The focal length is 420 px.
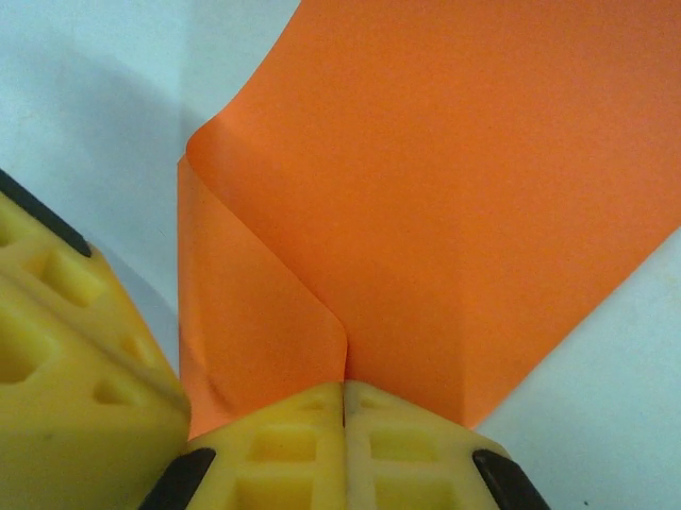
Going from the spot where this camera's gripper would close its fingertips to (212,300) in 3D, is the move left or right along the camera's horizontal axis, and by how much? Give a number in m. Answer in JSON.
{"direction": "left", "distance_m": 0.035}

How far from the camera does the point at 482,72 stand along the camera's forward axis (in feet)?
0.287

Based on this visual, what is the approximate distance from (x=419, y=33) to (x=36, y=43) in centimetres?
14.9

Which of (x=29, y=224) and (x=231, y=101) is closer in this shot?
(x=29, y=224)

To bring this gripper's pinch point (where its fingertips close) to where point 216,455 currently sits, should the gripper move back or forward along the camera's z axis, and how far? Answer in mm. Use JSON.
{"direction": "back", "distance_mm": 31}

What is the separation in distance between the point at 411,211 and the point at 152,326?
0.083m

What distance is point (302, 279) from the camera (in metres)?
0.101

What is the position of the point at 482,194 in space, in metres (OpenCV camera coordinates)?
(0.030, -0.012, 0.086)

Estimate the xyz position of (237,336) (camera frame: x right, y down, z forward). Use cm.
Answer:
(-2.6, 2.1, 10.7)

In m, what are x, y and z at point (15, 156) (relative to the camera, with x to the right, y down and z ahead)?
(-0.123, -0.038, 0.158)

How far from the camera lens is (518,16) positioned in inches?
3.35

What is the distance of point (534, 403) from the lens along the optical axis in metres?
0.080

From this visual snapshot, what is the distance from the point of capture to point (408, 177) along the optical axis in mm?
93

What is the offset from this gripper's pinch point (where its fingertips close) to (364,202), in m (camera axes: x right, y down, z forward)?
(0.005, -0.046, 0.003)

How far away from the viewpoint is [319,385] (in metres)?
0.089

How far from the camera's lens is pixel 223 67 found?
0.117m

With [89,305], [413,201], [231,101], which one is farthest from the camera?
[231,101]

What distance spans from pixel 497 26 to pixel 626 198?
4.4 centimetres

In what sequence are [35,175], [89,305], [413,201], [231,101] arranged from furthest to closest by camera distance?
[35,175], [231,101], [413,201], [89,305]

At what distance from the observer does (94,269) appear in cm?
7.2

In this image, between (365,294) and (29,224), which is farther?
(365,294)

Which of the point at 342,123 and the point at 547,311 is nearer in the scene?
the point at 547,311

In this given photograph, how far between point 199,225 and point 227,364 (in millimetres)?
38

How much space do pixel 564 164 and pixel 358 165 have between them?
43 millimetres

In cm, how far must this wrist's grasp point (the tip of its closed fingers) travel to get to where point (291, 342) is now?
1.9

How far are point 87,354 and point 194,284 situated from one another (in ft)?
0.197

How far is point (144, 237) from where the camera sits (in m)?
0.127
